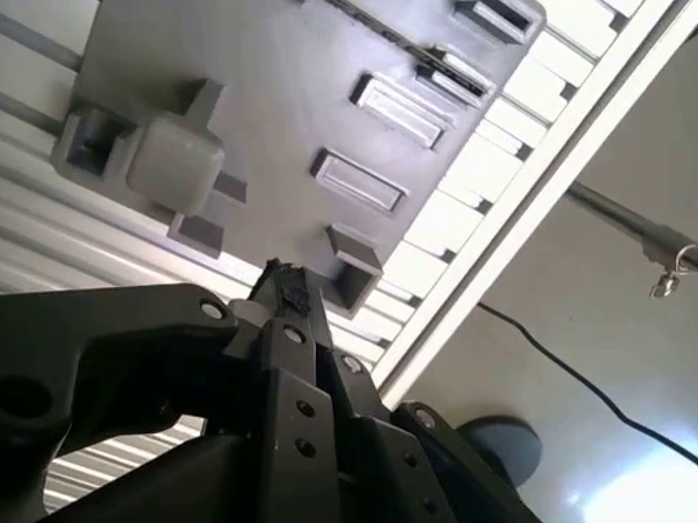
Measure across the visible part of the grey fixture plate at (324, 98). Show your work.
Real span ≈ 21.7 cm
Opposite edges: (98, 11), (453, 159)
Apparent span = √((453 − 98)² + (159 − 11)²) = 385 px
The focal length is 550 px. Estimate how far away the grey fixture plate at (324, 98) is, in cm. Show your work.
Distance from the camera = focal length × real span ÷ apparent span = 550 × 21.7 ÷ 385 = 31.0 cm
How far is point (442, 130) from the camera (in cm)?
31.5
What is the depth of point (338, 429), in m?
0.106
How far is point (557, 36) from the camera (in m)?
0.304
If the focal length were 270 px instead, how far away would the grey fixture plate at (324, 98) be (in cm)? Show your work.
Distance from the camera = focal length × real span ÷ apparent span = 270 × 21.7 ÷ 385 = 15.2 cm
